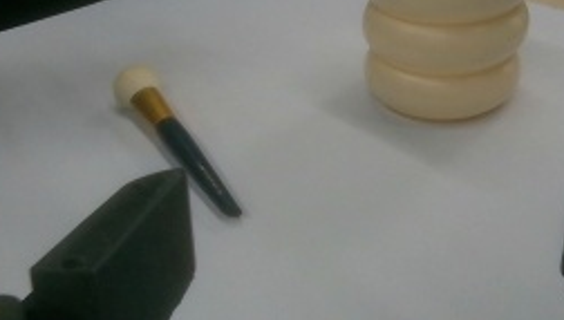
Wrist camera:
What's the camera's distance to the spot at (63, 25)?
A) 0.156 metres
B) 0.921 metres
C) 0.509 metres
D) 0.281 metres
C) 0.509 metres
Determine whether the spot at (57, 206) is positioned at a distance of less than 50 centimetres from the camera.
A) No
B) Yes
B) Yes
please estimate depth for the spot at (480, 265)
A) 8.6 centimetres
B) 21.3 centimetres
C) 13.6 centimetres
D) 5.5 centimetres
B) 21.3 centimetres
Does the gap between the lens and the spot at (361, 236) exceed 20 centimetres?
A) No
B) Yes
B) Yes
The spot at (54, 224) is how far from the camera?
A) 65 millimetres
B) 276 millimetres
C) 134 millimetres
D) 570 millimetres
B) 276 millimetres
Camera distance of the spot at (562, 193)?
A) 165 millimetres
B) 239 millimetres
B) 239 millimetres
